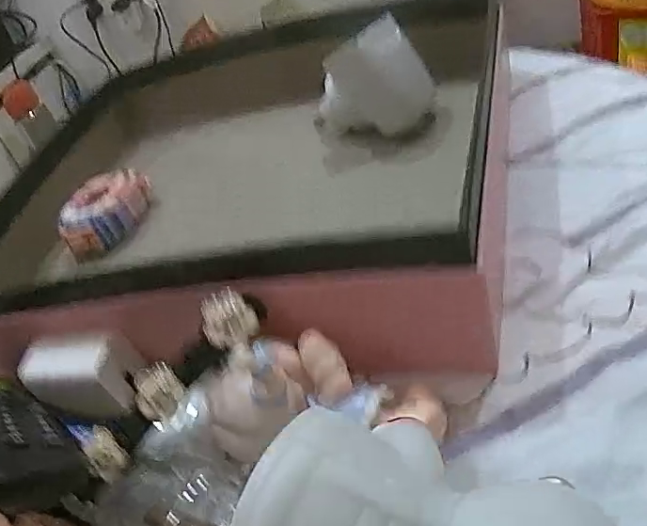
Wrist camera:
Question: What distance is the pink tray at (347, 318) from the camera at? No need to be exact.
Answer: Maybe 7 in.

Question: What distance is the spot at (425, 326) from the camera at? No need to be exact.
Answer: Maybe 7 in.

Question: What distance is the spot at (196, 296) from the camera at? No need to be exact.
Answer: Maybe 8 in.

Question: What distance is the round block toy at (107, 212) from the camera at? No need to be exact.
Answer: Maybe 12 in.

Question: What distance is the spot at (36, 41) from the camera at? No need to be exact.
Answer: Maybe 48 in.

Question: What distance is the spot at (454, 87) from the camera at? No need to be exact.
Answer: Maybe 13 in.

